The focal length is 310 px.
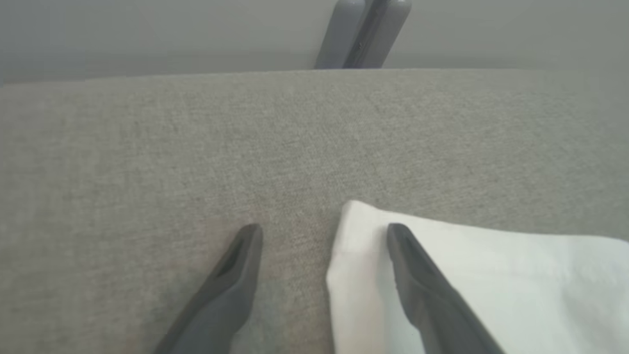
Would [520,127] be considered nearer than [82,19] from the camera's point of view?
Yes

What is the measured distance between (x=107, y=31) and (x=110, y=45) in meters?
0.021

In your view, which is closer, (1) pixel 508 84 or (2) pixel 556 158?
(2) pixel 556 158

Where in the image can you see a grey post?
[369, 16]

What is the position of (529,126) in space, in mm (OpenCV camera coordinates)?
(122, -29, 173)

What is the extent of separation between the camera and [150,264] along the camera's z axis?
0.086 metres

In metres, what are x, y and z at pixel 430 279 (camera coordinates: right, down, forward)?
(0.029, 0.026, 0.075)

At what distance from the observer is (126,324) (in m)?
0.077

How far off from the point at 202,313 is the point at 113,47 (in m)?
0.380

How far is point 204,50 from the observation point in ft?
1.092

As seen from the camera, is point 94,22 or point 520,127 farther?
point 94,22

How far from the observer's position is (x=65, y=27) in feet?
1.064

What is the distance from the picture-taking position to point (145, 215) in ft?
0.304

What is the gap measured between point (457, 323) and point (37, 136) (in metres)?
0.130

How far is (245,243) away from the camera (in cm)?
8.8

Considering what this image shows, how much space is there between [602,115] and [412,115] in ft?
0.549

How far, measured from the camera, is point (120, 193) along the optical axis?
0.095m

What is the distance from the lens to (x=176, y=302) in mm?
82
